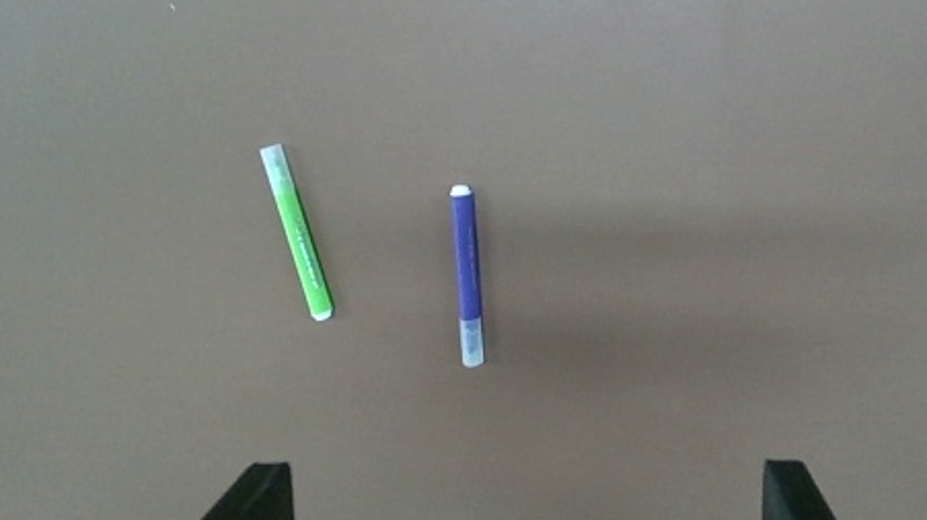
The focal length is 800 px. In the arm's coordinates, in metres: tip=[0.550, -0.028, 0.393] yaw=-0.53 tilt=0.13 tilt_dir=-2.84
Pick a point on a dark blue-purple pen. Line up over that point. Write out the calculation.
Dark blue-purple pen: pixel (461, 196)
Spot straight below the gripper: (615, 163)
Gap right in the picture ≈ -0.107 m
Gap up in the picture ≈ -0.021 m
Picture right, in the arm's axes = (cos(yaw), sin(yaw)) = (cos(-0.53), sin(-0.53)) = (0.863, -0.506)
Picture up, in the arm's axes = (-sin(yaw), cos(yaw)) = (0.506, 0.863)
Move = gap right × picture right + gap up × picture up = -0.107 × (0.863, -0.506) + (-0.021) × (0.506, 0.863) = (-0.103, 0.036) m
Goal = tip + move = (0.550, -0.028) + (-0.103, 0.036) = (0.447, 0.008) m
Length of the move = √((-0.103)² + 0.036²) = 0.109 m
Already lined up (within 0.02 m)? 0.109 ≥ 0.02, so no
